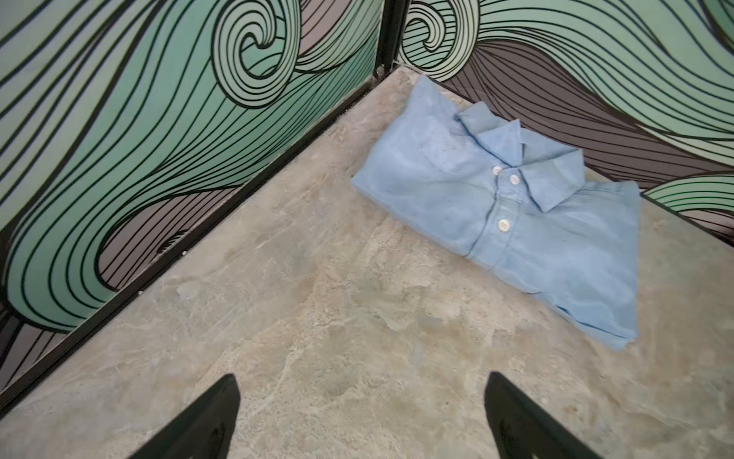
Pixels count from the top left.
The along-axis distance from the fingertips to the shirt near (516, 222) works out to seven inches.
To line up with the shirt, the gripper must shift right.
